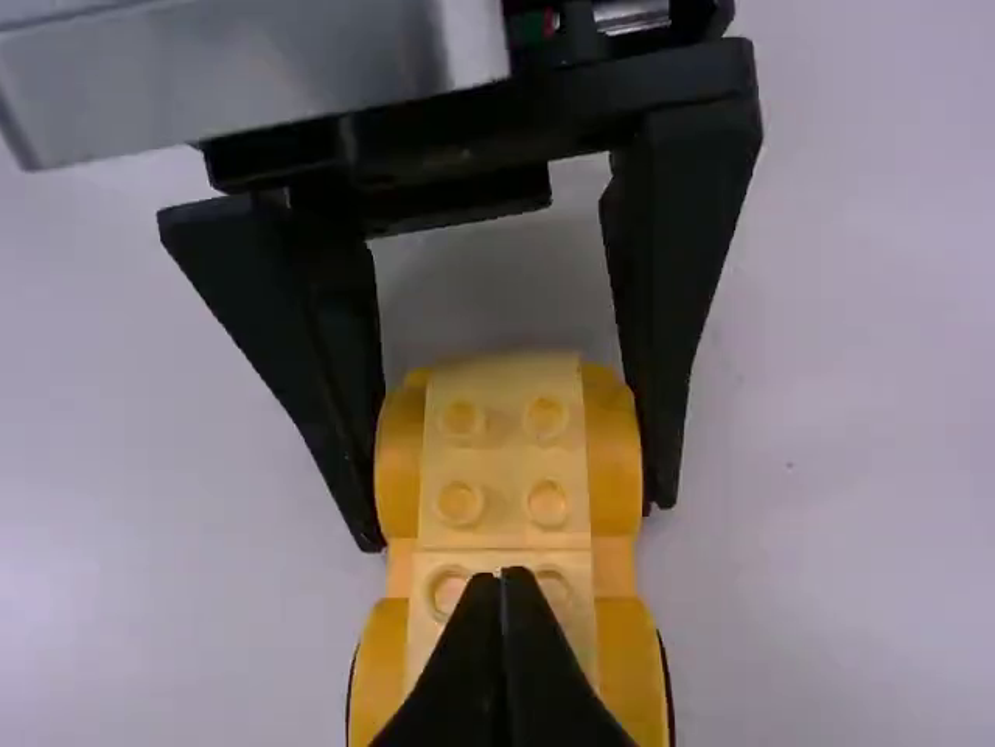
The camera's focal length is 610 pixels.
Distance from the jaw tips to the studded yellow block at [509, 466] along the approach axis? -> approx. 1.0 in
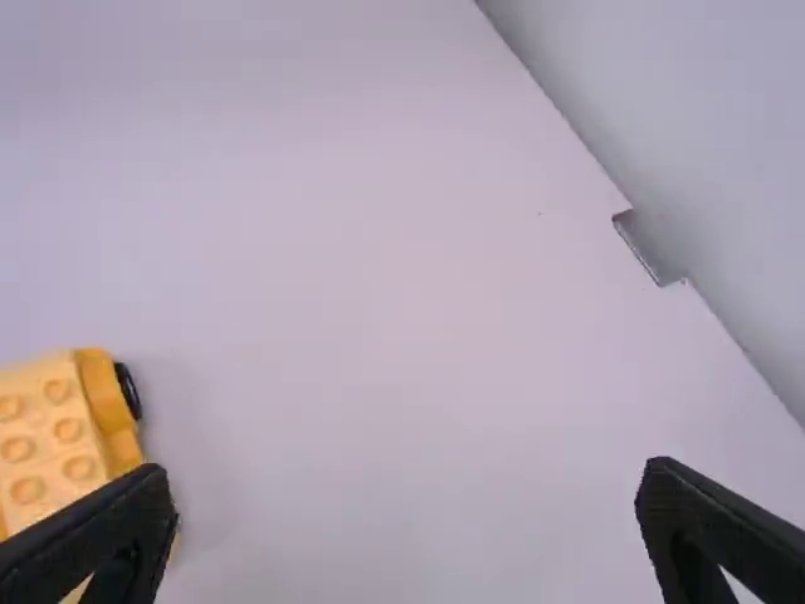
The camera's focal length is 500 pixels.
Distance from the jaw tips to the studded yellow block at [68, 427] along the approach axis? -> approx. 2.9 in
